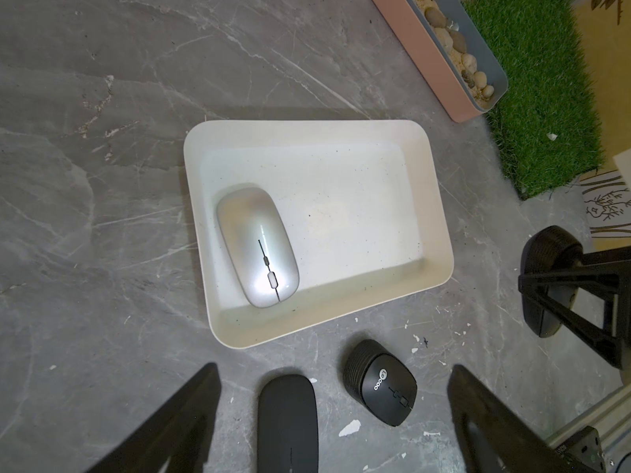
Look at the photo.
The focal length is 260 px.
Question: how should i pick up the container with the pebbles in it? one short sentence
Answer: grip it firmly by the sides and keep it level so the pebbles don't spill.

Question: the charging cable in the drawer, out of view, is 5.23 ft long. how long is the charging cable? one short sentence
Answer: the charging cable is 5.23 ft long.

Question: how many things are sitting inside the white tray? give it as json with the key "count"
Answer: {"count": 1}

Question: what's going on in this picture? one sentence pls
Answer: a silver computer mouse sits in a white tray on a grey marbled surface, with black mice below it and a container of pebbles and a patch of fake grass at the top right.

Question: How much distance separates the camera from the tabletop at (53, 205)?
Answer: Roughly 9.0 inches.

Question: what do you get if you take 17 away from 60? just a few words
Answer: it's 43

